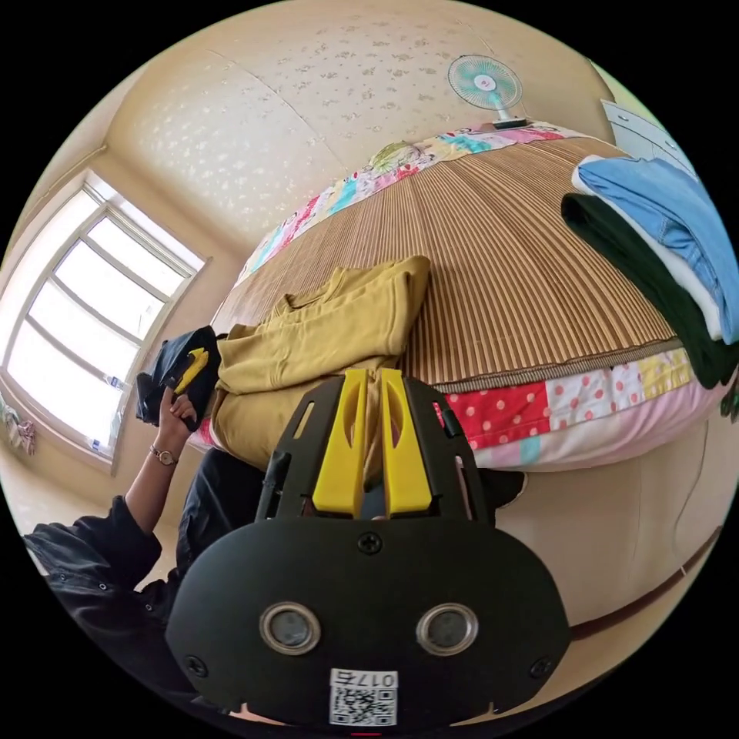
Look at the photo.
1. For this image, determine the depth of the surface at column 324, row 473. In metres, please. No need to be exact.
0.07 m
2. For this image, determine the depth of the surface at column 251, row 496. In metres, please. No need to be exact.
0.48 m
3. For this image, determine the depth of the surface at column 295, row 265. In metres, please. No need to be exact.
0.68 m
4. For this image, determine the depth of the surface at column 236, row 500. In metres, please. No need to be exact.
0.45 m
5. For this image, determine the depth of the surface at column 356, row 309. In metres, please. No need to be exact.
0.29 m
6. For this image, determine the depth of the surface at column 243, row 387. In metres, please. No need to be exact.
0.39 m
